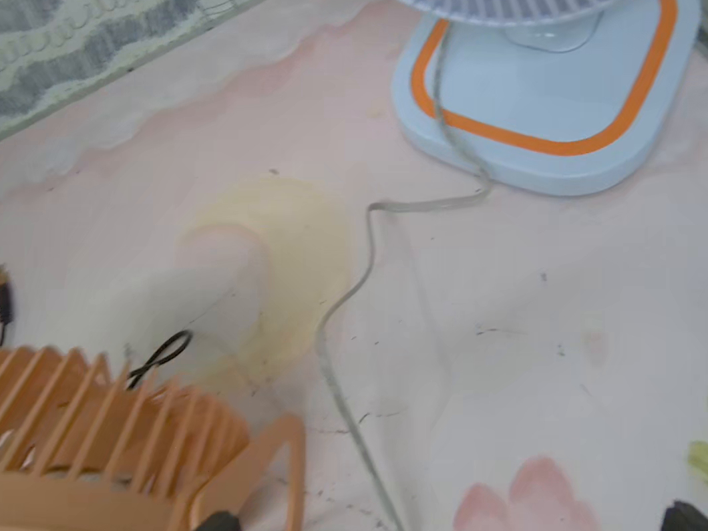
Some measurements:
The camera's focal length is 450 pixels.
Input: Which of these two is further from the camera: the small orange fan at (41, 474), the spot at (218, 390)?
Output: The spot at (218, 390).
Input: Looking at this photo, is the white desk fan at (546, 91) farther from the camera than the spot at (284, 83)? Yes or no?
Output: No.
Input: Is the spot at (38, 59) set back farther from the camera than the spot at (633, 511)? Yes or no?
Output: Yes.
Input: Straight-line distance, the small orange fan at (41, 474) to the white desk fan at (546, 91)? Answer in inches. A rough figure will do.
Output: 12 inches.
